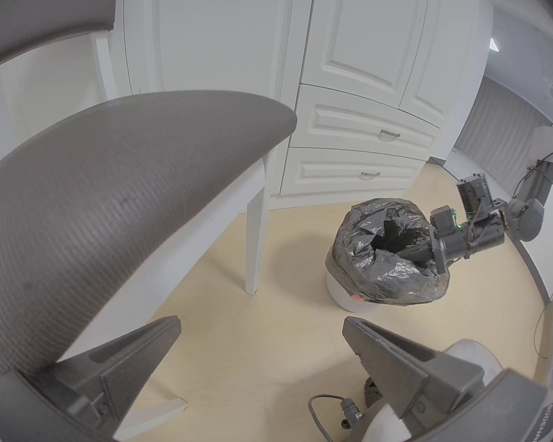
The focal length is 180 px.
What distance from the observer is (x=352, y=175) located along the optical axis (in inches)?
27.36

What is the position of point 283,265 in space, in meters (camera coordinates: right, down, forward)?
(0.023, 0.136, 0.546)

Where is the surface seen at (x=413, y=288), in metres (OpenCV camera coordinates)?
(0.240, 0.112, 0.258)

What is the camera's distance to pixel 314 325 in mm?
425

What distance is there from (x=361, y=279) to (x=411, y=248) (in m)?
0.206

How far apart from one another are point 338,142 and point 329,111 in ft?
0.374

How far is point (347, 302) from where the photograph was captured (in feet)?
1.441

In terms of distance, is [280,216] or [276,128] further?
[280,216]

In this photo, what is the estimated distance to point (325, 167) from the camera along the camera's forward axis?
0.625 m

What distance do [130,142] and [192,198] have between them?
0.199 feet

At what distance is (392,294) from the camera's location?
266 mm

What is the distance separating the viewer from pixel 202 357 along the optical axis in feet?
1.068

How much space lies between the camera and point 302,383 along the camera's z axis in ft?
1.048

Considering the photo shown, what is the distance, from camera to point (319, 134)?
52.2 cm

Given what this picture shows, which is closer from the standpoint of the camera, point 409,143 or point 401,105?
point 401,105

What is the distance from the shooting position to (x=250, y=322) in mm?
409

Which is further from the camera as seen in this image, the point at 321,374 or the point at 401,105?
the point at 401,105

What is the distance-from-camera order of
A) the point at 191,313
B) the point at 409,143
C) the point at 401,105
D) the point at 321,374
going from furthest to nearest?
1. the point at 409,143
2. the point at 401,105
3. the point at 191,313
4. the point at 321,374

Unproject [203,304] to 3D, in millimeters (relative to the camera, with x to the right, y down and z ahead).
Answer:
(-188, 218, 418)

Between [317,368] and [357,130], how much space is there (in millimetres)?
703

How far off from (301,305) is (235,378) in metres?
0.250

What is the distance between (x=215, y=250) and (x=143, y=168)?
0.522m

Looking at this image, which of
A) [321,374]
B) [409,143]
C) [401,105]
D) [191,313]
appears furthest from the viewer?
[409,143]
